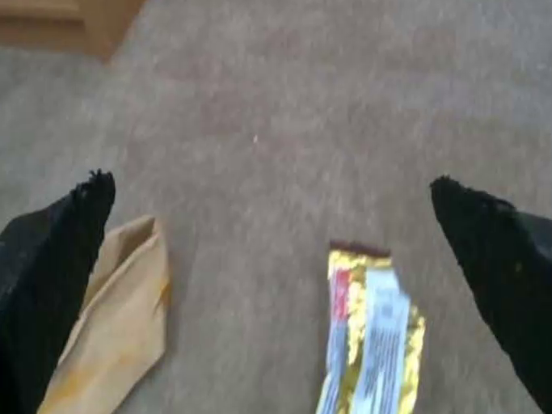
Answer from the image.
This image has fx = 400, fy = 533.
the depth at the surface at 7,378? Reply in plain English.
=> I'd estimate 8.2cm.
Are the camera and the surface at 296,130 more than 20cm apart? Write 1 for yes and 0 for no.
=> 1
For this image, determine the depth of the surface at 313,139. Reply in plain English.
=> It's 48.0cm away.
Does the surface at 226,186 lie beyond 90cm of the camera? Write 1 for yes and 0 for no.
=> 0
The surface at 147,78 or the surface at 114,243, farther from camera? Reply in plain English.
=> The surface at 147,78 is more distant.
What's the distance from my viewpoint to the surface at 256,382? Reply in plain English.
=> The depth is 35.3cm.
